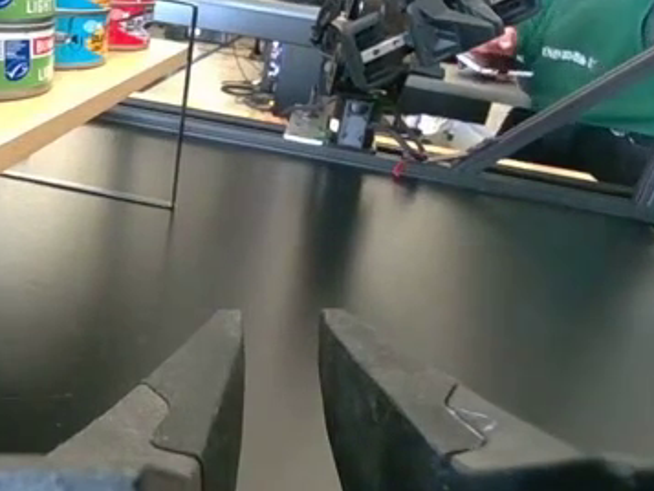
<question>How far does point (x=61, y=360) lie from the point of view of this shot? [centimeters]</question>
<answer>Looks like 33.8 cm.</answer>
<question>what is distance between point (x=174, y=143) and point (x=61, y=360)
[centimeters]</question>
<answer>It comes to 43.9 cm.</answer>
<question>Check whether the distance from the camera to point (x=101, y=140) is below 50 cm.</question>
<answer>No.</answer>
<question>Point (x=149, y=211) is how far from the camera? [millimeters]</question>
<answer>545 mm or so.</answer>
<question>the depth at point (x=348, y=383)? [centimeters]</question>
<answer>8.5 cm or so.</answer>
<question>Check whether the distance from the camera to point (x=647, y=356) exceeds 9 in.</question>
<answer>Yes.</answer>
